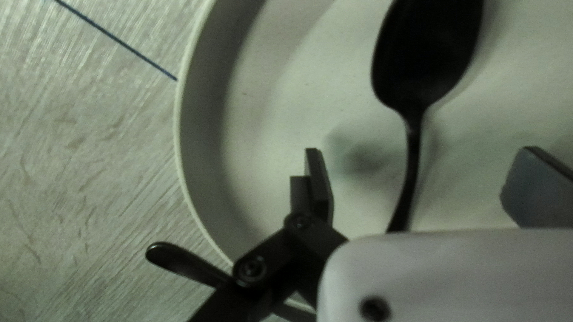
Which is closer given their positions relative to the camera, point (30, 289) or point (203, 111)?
point (203, 111)

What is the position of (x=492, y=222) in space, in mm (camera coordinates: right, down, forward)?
(132, 40, 201)

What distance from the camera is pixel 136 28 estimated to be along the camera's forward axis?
132 mm

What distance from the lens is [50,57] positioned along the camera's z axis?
0.137m

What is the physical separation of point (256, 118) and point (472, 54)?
10.0 centimetres

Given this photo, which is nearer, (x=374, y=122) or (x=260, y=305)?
(x=260, y=305)

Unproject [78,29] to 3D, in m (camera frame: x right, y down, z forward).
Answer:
(-0.083, -0.053, 0.131)

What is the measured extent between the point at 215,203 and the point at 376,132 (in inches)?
3.55

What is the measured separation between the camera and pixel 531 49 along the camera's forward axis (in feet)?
0.458

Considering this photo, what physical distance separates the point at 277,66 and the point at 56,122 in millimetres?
109

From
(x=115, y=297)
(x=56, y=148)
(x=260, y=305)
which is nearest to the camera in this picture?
(x=260, y=305)

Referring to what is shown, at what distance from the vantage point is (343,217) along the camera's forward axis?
19.4 centimetres

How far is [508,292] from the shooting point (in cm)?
6.8

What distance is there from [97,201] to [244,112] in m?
0.104

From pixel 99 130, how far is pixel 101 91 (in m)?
0.022

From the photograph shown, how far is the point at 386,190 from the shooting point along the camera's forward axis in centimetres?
18.4

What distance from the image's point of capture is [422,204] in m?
0.191

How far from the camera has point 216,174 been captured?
0.541ft

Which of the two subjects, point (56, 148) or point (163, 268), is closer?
point (56, 148)

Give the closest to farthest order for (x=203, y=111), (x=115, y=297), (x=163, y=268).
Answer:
(x=203, y=111) < (x=163, y=268) < (x=115, y=297)

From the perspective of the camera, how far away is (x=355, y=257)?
0.258 feet

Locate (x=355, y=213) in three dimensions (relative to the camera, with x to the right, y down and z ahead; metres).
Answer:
(0.044, 0.033, 0.193)
